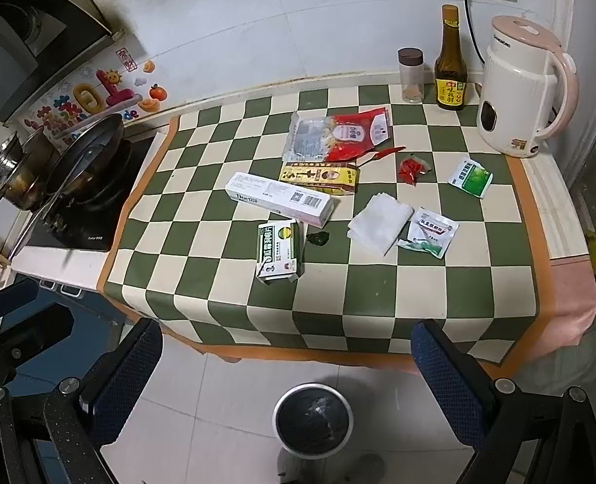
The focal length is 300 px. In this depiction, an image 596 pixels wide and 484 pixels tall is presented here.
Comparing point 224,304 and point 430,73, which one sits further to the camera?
point 430,73

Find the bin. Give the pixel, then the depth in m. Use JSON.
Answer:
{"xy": [314, 426], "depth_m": 0.977}

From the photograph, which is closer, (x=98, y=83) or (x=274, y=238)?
(x=274, y=238)

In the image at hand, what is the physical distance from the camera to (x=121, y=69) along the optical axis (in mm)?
690

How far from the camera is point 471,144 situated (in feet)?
1.705

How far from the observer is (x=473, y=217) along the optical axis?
0.447 m

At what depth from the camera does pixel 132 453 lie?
1.089 meters

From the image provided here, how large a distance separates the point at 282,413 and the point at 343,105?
923 mm

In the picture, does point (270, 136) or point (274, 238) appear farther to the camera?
point (270, 136)

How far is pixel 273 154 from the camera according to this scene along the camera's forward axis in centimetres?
64.2

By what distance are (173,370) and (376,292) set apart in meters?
1.243

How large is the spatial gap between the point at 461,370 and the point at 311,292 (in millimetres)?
385

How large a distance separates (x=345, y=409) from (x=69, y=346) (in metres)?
1.295

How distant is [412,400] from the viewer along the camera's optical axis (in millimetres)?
980

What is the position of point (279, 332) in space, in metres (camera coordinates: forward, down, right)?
(0.516, 0.160, -0.031)

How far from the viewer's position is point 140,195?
704 mm

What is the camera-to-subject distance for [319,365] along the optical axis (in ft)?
3.752

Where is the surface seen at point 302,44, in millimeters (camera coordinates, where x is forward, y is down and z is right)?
(609, -468, 14)
